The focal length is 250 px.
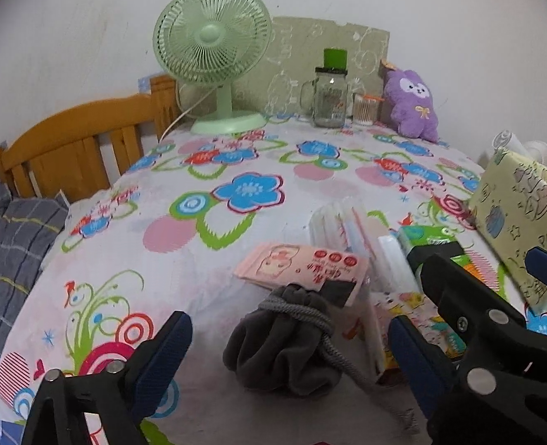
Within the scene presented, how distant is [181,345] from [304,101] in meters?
0.660

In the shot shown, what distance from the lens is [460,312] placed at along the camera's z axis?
61 mm

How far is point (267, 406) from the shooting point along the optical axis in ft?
0.344

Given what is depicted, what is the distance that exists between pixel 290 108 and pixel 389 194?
459mm

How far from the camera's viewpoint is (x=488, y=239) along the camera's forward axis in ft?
0.664

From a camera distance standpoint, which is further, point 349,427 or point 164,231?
point 164,231

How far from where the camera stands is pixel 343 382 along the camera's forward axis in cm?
11.3

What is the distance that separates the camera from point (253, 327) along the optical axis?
11.3 cm

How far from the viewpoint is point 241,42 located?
0.366 m

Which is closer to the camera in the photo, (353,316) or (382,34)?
(353,316)

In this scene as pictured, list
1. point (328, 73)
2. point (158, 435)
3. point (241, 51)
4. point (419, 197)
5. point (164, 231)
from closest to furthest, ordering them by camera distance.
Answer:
point (158, 435) → point (164, 231) → point (419, 197) → point (241, 51) → point (328, 73)

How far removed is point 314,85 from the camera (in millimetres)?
497

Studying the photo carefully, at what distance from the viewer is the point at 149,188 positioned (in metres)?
0.306

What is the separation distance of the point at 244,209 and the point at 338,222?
0.100 meters

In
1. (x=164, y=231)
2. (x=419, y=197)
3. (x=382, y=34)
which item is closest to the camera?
(x=164, y=231)

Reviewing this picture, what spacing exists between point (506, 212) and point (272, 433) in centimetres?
27.0

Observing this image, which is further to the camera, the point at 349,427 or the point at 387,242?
the point at 387,242

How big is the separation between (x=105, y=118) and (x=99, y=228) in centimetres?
54.4

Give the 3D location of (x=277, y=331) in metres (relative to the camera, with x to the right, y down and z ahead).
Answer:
(0.002, 0.050, 0.109)

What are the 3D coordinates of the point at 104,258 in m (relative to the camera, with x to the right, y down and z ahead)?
(-0.159, 0.030, 0.199)

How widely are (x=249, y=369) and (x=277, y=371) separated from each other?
1.2cm

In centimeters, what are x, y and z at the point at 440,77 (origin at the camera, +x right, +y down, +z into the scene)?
(48.7, -45.1, 55.3)

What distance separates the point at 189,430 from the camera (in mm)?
91
